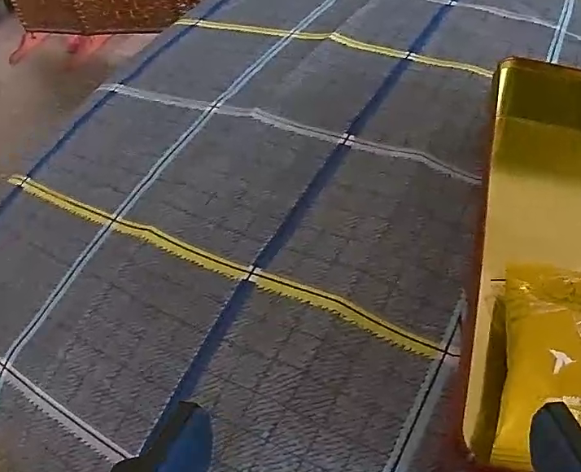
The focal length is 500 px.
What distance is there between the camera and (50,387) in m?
0.230

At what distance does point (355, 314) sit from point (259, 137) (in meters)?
0.142

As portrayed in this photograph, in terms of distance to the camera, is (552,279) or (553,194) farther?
(553,194)

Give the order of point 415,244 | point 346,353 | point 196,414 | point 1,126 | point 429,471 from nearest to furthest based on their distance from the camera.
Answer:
point 196,414 → point 429,471 → point 346,353 → point 415,244 → point 1,126

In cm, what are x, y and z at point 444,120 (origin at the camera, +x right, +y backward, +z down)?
(9.7, -30.6, -7.6)

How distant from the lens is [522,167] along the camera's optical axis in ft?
0.891

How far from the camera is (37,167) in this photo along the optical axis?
0.342 metres

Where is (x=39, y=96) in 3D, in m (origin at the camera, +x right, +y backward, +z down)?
(-0.956, -1.671, -0.529)

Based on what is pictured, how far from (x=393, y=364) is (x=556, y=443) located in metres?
0.126

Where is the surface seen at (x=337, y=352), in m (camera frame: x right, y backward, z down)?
(0.020, -0.218, 0.052)

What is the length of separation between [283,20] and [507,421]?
37.5cm

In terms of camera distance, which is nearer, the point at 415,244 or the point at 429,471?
the point at 429,471

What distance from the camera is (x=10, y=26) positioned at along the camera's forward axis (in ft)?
7.349

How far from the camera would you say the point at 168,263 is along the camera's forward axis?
26.6 cm

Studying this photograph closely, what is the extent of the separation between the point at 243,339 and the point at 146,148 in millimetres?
166

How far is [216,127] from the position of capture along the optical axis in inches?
13.05

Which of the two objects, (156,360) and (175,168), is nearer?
(156,360)

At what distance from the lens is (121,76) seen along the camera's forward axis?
39.8 cm

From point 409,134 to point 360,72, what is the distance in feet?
0.258

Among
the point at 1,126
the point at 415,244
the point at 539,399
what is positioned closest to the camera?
the point at 539,399

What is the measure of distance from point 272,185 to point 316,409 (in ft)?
0.446

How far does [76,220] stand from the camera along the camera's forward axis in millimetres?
299

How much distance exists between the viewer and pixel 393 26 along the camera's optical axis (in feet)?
1.272
